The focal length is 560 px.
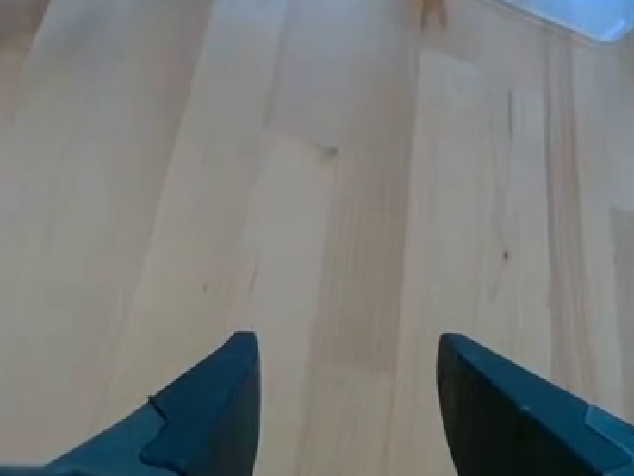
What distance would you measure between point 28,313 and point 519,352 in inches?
10.46

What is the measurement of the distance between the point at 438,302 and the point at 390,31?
0.650 feet

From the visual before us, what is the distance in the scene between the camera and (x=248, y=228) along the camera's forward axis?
0.312 metres

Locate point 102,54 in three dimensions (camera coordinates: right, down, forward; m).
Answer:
(-0.129, -0.110, 0.334)

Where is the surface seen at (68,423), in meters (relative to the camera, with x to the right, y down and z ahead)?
(-0.116, 0.086, 0.249)

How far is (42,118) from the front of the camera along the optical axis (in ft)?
1.009

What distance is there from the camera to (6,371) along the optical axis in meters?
0.251

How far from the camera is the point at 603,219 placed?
1.245 ft

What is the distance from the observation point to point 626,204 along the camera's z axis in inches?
15.38

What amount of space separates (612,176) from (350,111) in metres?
0.192

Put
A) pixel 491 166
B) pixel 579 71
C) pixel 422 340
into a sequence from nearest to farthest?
pixel 422 340 < pixel 491 166 < pixel 579 71

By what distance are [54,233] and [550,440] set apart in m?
0.273

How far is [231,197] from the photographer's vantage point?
1.039ft

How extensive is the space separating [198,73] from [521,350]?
0.833ft

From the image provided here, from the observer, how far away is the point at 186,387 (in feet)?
0.262

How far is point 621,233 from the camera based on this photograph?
378 mm

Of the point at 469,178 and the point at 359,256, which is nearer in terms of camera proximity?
the point at 359,256

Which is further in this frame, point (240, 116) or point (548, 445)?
point (240, 116)

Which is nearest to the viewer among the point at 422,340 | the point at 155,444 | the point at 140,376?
the point at 155,444

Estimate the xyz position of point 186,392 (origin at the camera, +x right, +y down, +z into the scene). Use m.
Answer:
(-0.019, 0.022, 0.078)

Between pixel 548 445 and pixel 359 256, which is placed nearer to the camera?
pixel 548 445

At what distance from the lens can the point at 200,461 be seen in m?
0.063

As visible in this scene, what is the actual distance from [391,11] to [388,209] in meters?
0.161
